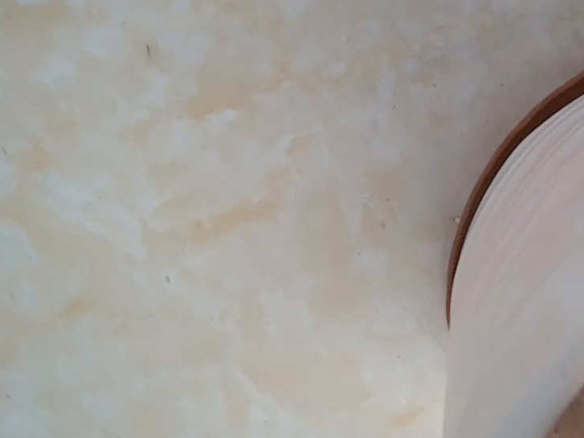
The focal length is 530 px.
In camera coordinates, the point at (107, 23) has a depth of 25.7 centimeters.
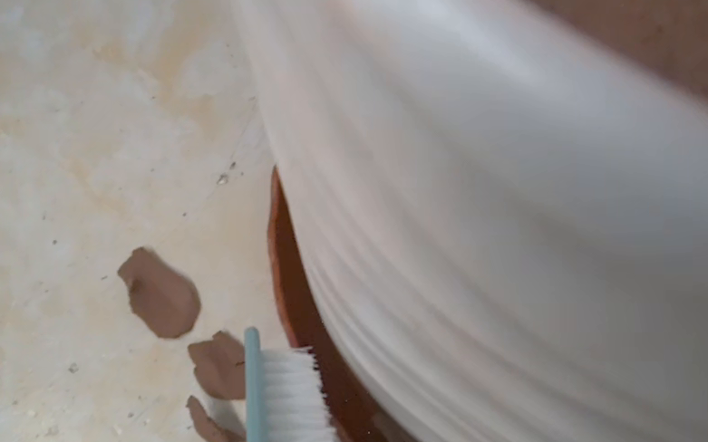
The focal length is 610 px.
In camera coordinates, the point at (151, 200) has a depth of 23.8 centimeters.
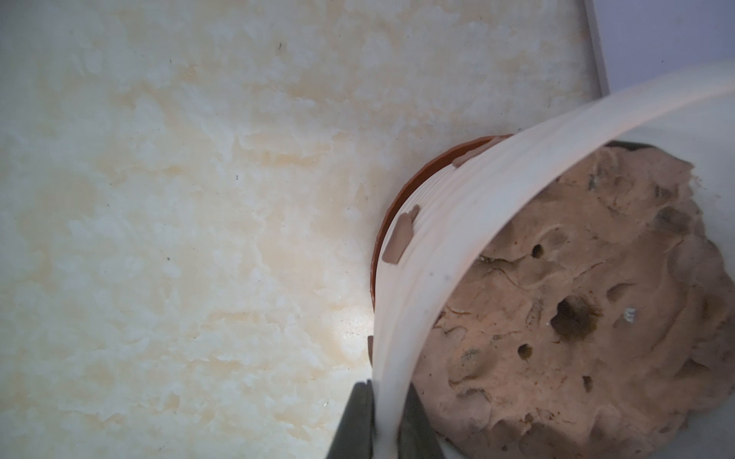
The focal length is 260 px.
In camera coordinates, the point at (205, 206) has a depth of 21.9 centimeters.
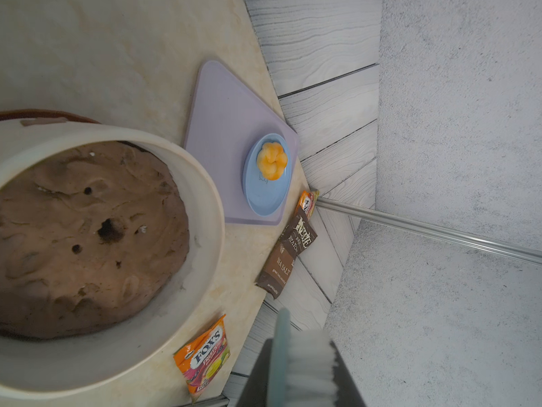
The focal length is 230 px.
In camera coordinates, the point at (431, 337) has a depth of 66.1 centimeters.
